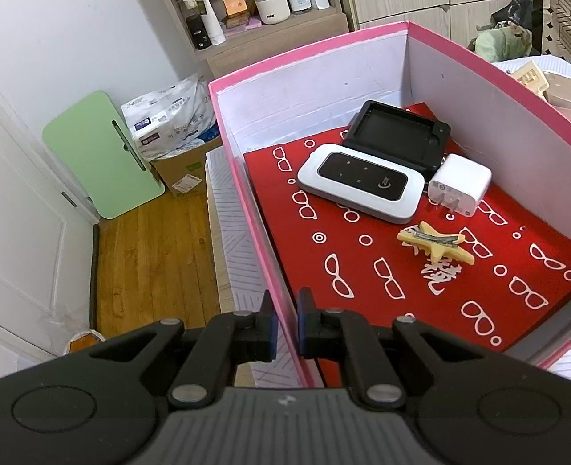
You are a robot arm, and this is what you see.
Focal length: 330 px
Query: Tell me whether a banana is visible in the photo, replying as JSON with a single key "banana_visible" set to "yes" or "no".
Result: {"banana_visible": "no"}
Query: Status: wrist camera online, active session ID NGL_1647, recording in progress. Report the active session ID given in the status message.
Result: NGL_1647
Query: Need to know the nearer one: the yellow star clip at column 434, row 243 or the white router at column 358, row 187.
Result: the yellow star clip
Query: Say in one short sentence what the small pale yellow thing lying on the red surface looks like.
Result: It looks like a small star-shaped object with a metal piece on top.
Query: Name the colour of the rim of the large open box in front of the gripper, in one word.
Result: Pink
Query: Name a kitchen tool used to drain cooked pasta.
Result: A colander
